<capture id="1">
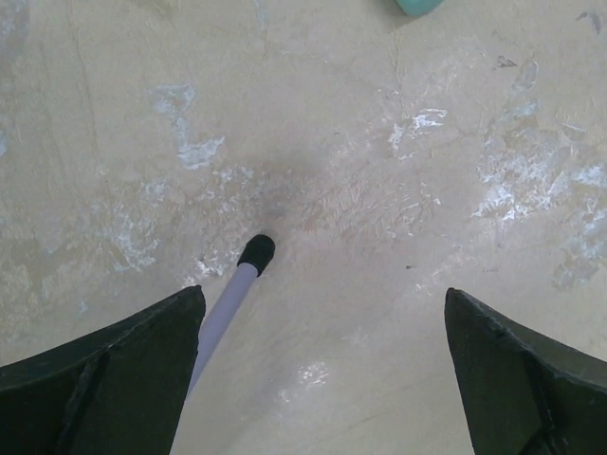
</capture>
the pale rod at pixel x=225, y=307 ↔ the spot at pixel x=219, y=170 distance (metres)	0.096
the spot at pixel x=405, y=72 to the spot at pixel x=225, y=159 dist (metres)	0.137
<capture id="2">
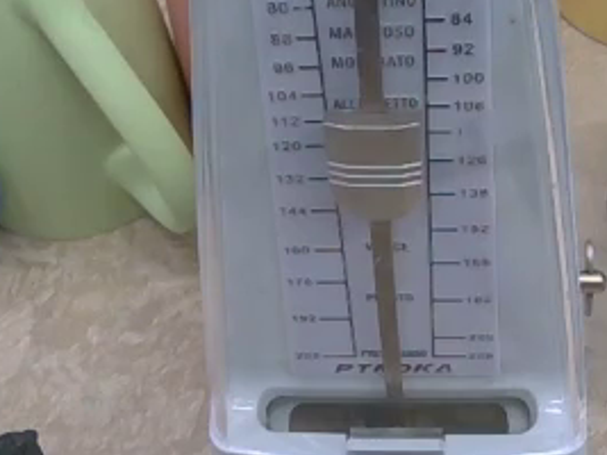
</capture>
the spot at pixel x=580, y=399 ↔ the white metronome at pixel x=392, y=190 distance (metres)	0.071
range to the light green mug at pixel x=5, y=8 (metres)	0.264
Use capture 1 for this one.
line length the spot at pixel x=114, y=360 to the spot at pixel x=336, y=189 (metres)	0.209
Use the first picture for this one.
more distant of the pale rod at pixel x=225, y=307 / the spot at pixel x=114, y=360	pale rod at pixel x=225, y=307
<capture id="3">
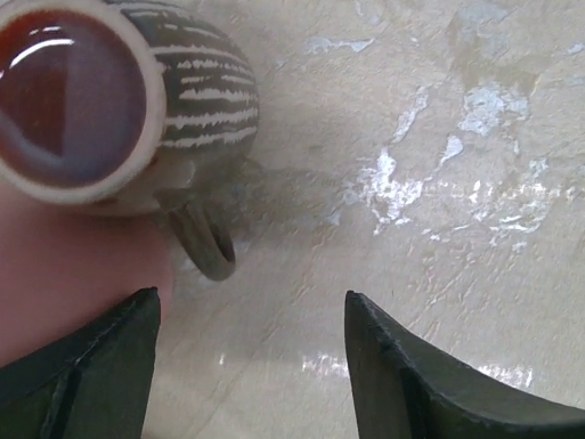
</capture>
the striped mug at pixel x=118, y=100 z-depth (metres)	0.094
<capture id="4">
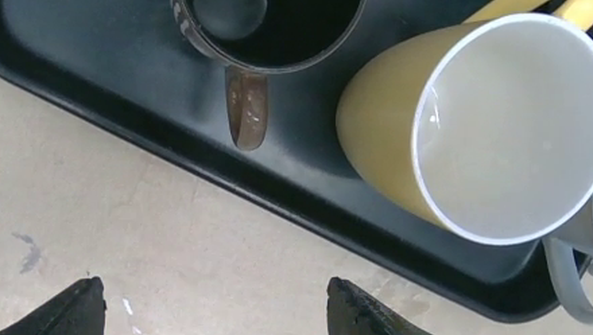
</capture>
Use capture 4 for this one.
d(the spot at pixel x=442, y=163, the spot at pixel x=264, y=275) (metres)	0.105
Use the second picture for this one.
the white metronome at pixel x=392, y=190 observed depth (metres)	0.159
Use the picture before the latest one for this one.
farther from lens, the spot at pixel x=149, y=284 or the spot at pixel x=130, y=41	spot at pixel x=149, y=284
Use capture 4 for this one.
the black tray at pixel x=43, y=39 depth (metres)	0.256
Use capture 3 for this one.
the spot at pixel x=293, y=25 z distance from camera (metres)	0.172
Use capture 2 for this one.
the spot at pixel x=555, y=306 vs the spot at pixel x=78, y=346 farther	spot at pixel x=78, y=346
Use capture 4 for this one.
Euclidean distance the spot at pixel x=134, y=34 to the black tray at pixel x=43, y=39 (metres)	0.041
